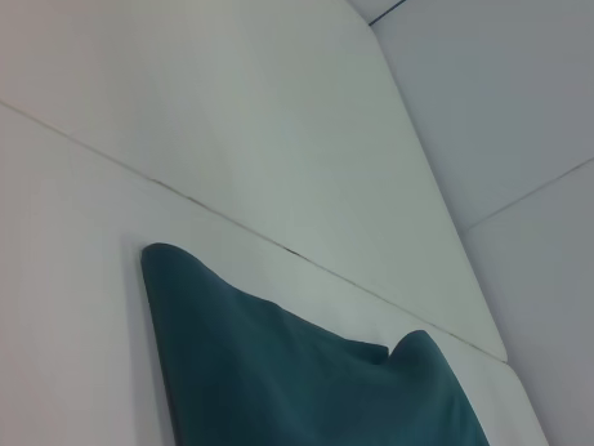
how far past the spot at pixel column 70, row 360 is the spot at pixel column 117, row 10, depth-wise
(Unit: centimeters) Round it. Just the number.
20
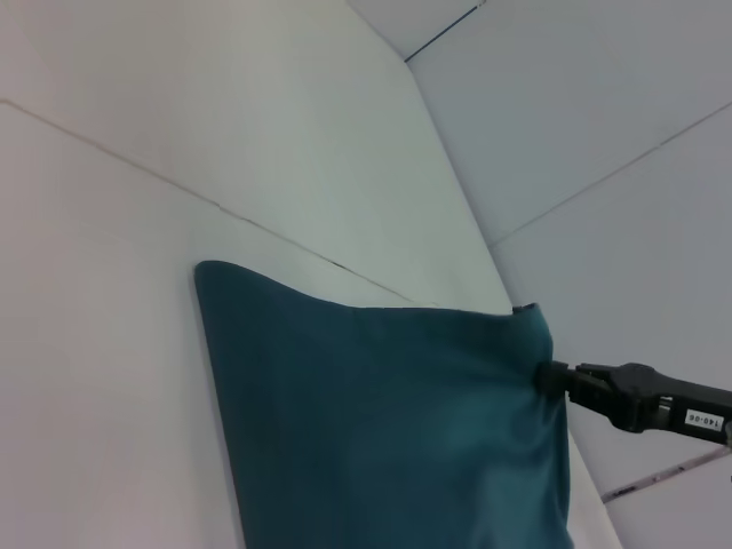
how far past the spot at pixel column 477, row 490 is the spot at pixel column 370, row 159, depth-wise
(Unit: centimeters) Round it. Just the number.
27
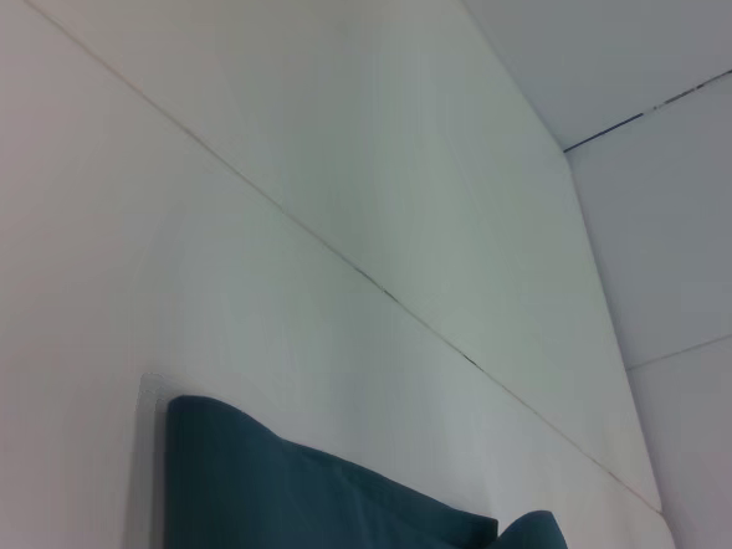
how far past the spot at pixel column 106, row 494 is the spot at pixel column 288, row 398, depth-wise
(Unit: centimeters) Round it. Just the number.
10
